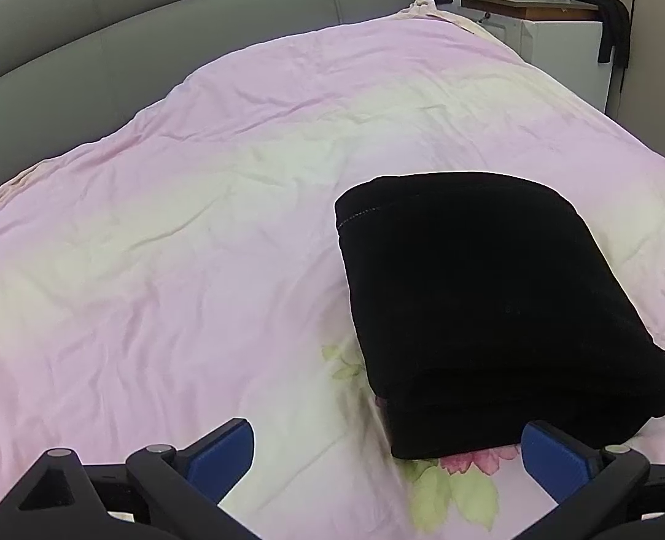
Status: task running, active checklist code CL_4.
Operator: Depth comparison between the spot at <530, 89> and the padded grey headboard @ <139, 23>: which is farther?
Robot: padded grey headboard @ <139, 23>
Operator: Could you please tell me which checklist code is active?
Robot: CL_4
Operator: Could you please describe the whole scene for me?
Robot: The view looks over a bed with a pink and pale yellow cover that has some floral print, and a folded black cloth rests on it. A grey headboard runs along the upper left, and a white piece of furniture stands at the upper right. Two dark gripper fingers with blue pads reach in from the bottom corners.
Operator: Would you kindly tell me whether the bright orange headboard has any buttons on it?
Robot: The headboard is actually grey rather than orange, and no buttons can be seen on it.
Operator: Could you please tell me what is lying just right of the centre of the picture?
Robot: It is a thick, folded piece of black fabric.
